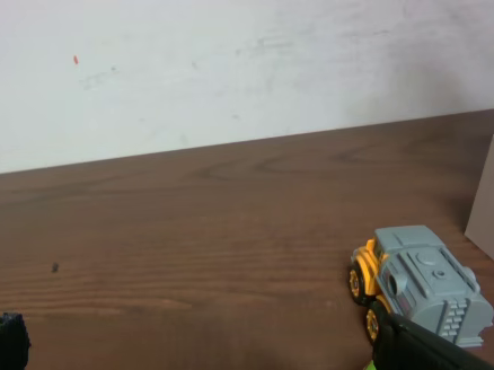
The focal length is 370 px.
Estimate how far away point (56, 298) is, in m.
0.355
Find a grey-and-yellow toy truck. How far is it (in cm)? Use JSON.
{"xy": [411, 281], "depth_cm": 22.6}
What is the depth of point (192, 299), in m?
0.327
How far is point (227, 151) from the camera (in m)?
0.579
